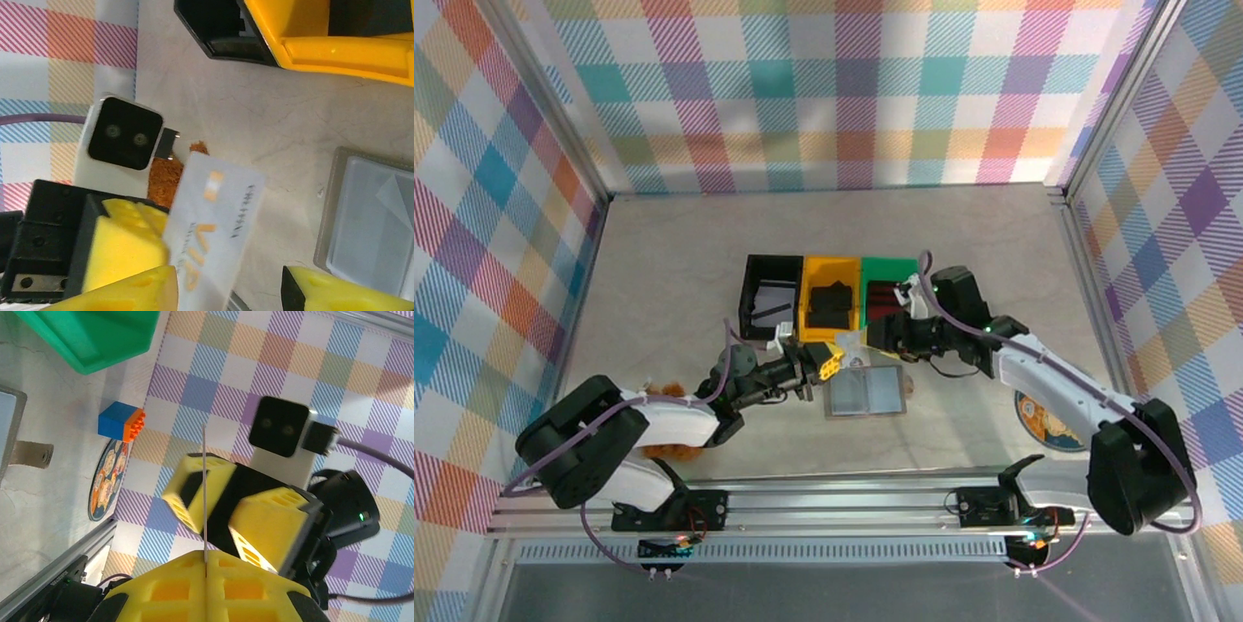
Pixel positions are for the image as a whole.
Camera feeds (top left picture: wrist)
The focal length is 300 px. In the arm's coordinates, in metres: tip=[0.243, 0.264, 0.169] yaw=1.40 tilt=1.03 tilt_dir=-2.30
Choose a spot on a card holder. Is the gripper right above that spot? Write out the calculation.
Card holder: pixel (396, 213)
Going straight down, the gripper lands at: (229, 281)
Offset right in the image: about -0.020 m (measured in the arm's xy plane; from this camera angle, the point appears right of the landing spot)
Offset up in the image: about 0.005 m
Image right, in the arm's axes = (cos(yaw), sin(yaw)) = (cos(1.40), sin(1.40)) = (0.170, 0.985)
Image up, in the arm's axes = (-sin(yaw), cos(yaw)) = (-0.985, 0.170)
Move = offset right * image right + offset up * image up = -0.020 * (0.170, 0.985) + 0.005 * (-0.985, 0.170) = (-0.008, -0.019) m
Goal = tip + move = (0.243, 0.264) + (-0.008, -0.019) = (0.235, 0.245) m
Length of the move = sqrt((-0.008)^2 + (-0.019)^2) = 0.021 m
Lined up (within 0.02 m)? 0.021 >= 0.02, so no
